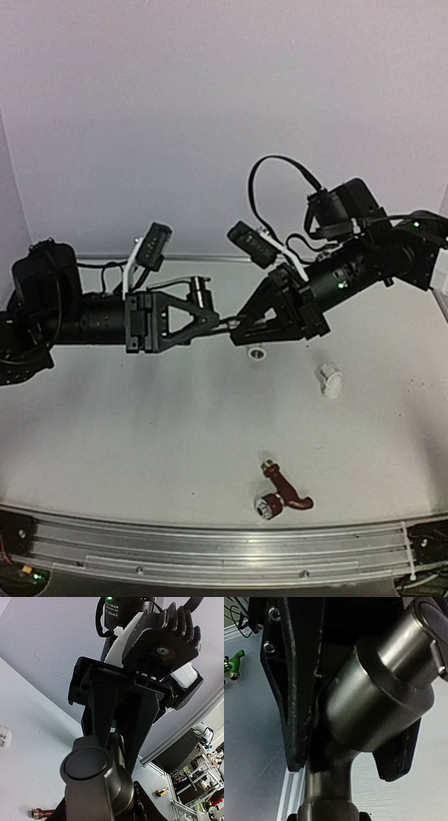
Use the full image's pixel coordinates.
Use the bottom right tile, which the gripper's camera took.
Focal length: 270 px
Which is nearer to us in this shot, the green tap at (227, 665) or point (276, 724)? point (276, 724)
By what amount is point (267, 688) deeper than point (303, 681)? 52.5 centimeters
What's the range from the camera to point (409, 688)? 6.8 centimeters
Between the green tap at (227, 665) and point (303, 681), how far is it? 67.1 centimeters
How far does point (375, 689) lie from the point of view of this shot? 6.5 centimeters
Report the point-to-point distance between point (376, 684) and point (409, 688). 1.0 centimeters
For this image, determine the depth of point (268, 819). 43.3 centimeters
Based on this photo, what's the distance between point (276, 724) and point (268, 819)? 19.6 centimeters
